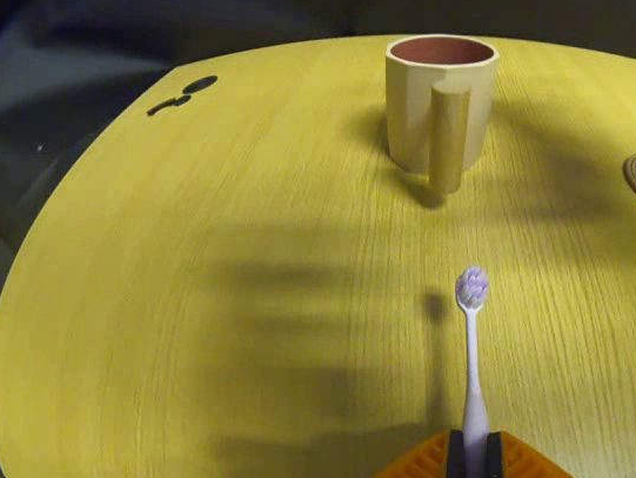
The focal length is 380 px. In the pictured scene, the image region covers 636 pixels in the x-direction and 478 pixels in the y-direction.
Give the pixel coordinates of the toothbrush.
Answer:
(472, 359)

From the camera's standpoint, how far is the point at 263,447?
0.169 m

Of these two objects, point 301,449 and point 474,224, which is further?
point 474,224

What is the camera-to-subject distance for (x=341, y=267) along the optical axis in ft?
0.764

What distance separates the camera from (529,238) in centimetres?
21.4

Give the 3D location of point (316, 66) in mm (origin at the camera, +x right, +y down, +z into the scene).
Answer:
(-25, -264, 476)

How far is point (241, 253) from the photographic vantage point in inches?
10.26

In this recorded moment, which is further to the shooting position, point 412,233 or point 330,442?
point 412,233

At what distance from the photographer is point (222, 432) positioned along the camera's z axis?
0.590ft

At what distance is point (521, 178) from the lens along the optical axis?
254 mm

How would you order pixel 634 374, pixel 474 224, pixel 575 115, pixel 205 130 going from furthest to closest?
pixel 205 130 → pixel 575 115 → pixel 474 224 → pixel 634 374

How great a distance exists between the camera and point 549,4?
420 mm

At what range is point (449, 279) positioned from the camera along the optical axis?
8.22 inches

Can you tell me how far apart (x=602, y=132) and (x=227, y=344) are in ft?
1.262

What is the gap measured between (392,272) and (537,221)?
4.28 inches

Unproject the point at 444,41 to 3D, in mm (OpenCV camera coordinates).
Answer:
(81, -179, 250)

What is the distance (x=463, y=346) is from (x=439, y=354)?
1.4 cm

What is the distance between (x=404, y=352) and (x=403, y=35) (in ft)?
1.869
